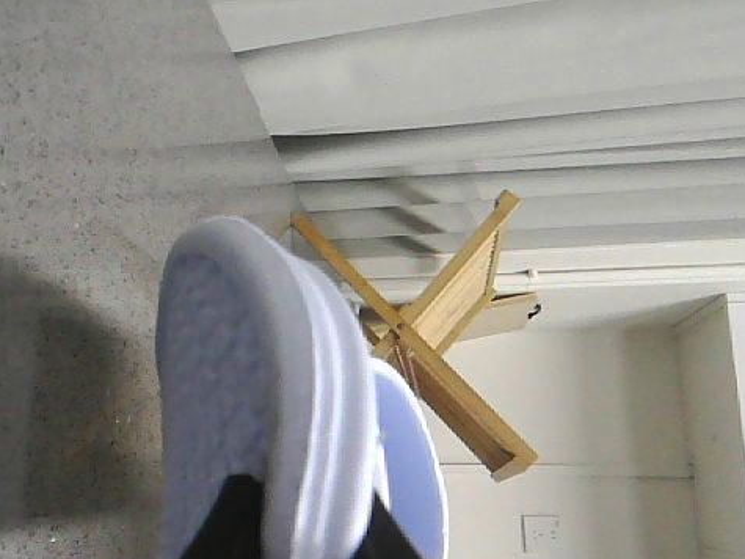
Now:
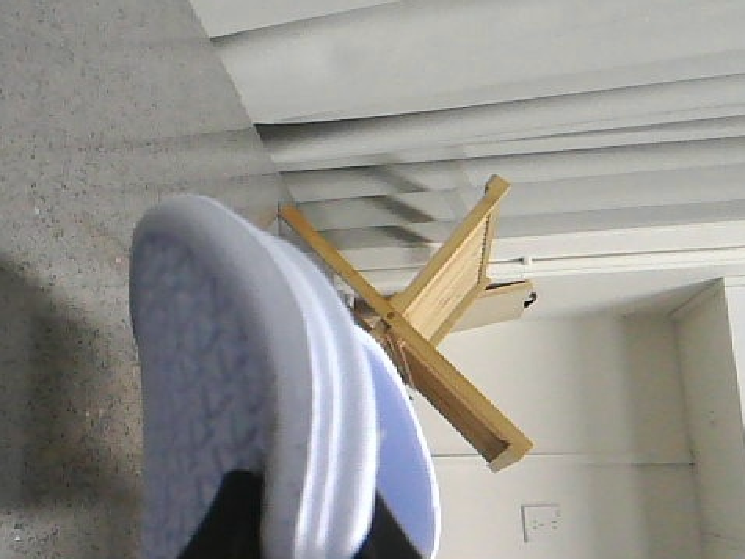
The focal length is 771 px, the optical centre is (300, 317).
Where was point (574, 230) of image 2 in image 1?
[581, 243]
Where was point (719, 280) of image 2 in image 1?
[722, 295]
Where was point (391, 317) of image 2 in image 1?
[400, 328]
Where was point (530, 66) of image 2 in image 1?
[544, 86]
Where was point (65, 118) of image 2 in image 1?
[102, 135]
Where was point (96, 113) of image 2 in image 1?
[130, 130]
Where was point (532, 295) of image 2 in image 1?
[536, 307]
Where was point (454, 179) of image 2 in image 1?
[464, 193]
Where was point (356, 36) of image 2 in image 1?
[375, 54]
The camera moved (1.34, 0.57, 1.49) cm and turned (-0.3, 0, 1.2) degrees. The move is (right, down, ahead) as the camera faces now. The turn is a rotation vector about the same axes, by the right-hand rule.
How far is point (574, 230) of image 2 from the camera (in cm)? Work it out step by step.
In image 1: (581, 243)
Lens distortion: small
With the camera's turn undone = (581, 243) rotated by (0.3, 0, -1.2) degrees = (579, 233)
Parallax in x = 579 − 574 = 5 px, too small to triangulate
Depth by eye ≈ 130.5 cm
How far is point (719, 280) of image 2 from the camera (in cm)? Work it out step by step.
In image 1: (722, 295)
Lens distortion: small
With the camera's turn undone = (722, 295) rotated by (0.3, 0, -1.2) degrees = (721, 282)
Parallax in x = 721 − 719 = 2 px, too small to triangulate
Depth by eye ≈ 164.6 cm
